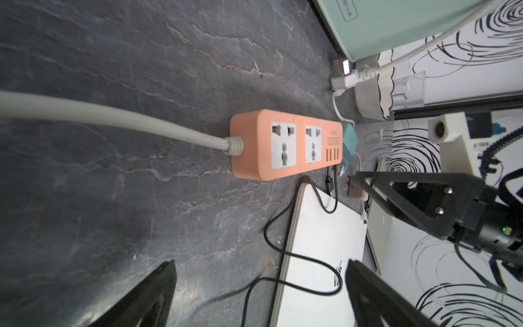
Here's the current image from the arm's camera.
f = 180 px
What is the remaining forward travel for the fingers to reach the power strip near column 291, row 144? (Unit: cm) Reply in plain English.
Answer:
The along-axis distance from the fingertips to the power strip near column 291, row 144 works out to 8.3 centimeters.
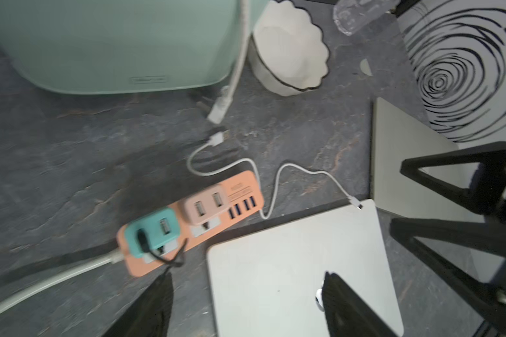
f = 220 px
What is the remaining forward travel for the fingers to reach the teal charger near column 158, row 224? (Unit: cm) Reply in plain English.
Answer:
The along-axis distance from the fingertips to the teal charger near column 158, row 224 works out to 7.7 centimeters.
